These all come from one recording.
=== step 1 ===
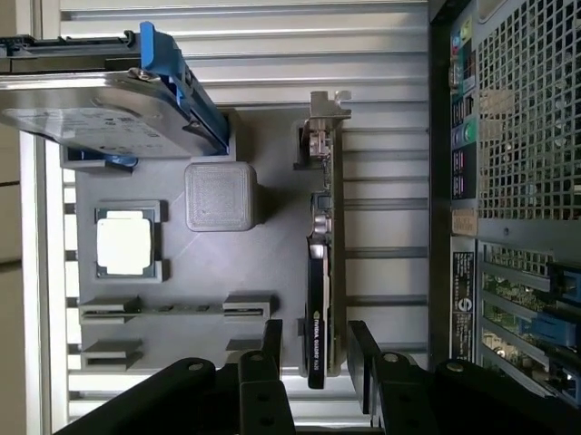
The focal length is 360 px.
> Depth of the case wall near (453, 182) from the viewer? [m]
0.264
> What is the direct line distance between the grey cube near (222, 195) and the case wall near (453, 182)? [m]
0.189
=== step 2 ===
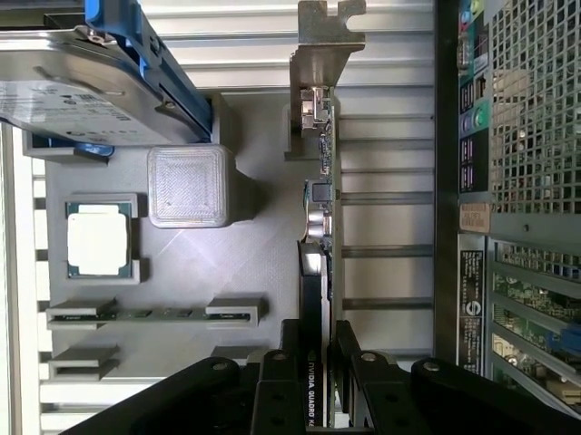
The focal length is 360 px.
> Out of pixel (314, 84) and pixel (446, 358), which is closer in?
pixel (314, 84)
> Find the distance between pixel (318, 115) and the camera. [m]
0.156
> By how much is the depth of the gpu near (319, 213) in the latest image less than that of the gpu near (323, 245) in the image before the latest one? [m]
0.060
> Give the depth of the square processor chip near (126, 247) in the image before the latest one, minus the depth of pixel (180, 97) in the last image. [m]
0.105
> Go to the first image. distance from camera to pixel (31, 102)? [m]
0.156
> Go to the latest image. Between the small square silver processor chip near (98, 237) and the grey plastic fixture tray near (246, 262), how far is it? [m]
0.104
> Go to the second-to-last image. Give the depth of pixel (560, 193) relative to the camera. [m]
0.155
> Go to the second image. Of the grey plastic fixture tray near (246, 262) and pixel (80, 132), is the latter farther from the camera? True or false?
False
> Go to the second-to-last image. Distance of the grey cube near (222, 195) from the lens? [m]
0.148
